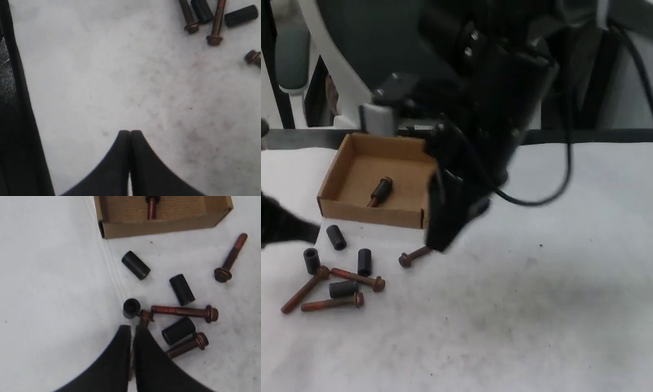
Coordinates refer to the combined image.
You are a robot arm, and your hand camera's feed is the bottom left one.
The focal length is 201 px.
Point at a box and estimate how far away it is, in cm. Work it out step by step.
Position in the image: (163, 227)
Edge pixels: (97, 217), (224, 217)
Size in the image = 224 - 97 = 127 px
Actual size ≈ 15.1 cm
Distance from the camera = focal length * actual size / size in the image = 201 * 15.1 / 127 = 23.9 cm
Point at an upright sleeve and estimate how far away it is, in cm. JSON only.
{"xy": [131, 308], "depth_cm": 20.5}
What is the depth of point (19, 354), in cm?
21.8
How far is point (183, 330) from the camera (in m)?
0.217
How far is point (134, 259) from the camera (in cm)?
23.5
